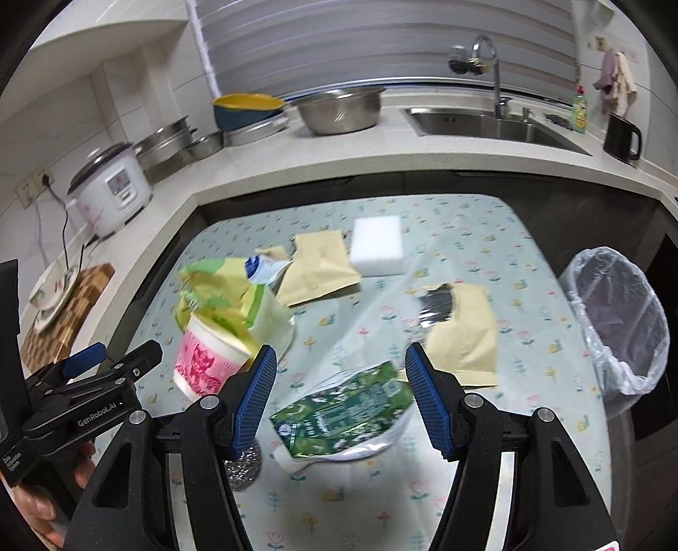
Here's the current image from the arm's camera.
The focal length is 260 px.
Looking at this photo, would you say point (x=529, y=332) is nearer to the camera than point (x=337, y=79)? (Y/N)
Y
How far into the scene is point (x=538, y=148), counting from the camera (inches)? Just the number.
17.4
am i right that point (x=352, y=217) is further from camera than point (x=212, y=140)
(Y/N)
N
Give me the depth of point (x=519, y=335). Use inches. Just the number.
9.4
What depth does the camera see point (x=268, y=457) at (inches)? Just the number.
8.1
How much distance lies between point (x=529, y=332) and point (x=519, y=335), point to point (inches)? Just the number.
0.6
